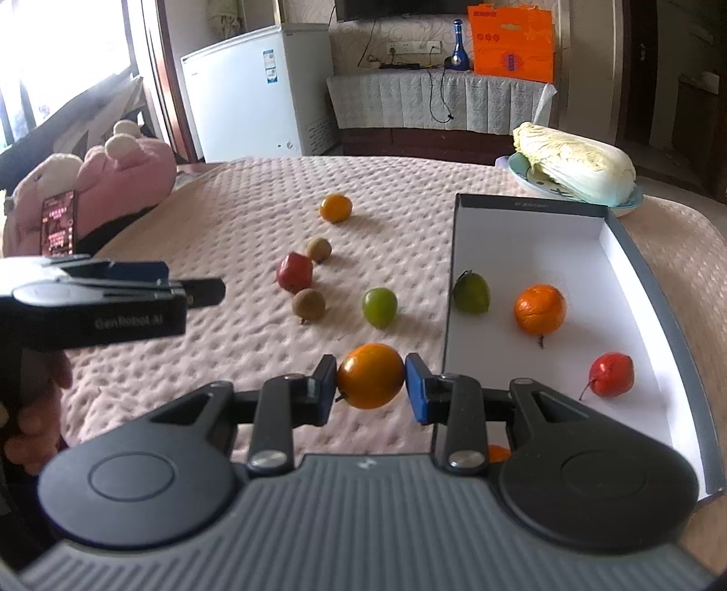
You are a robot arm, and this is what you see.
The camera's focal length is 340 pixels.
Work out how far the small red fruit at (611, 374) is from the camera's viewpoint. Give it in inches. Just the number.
6
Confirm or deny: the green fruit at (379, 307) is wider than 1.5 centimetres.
Yes
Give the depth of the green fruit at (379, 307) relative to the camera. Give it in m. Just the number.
0.25
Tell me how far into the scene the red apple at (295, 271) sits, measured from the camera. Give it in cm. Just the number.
29
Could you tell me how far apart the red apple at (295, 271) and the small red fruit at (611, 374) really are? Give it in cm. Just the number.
26
